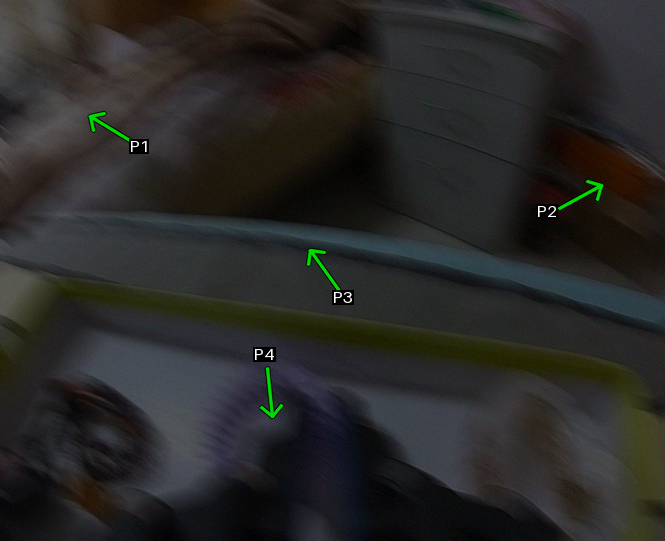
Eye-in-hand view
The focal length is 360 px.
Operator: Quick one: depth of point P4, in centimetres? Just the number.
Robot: 12.9
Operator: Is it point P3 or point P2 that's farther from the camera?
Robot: point P2
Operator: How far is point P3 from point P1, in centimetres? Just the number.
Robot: 87.9
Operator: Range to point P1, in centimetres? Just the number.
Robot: 70.1
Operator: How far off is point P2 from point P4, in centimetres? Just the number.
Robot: 100.2
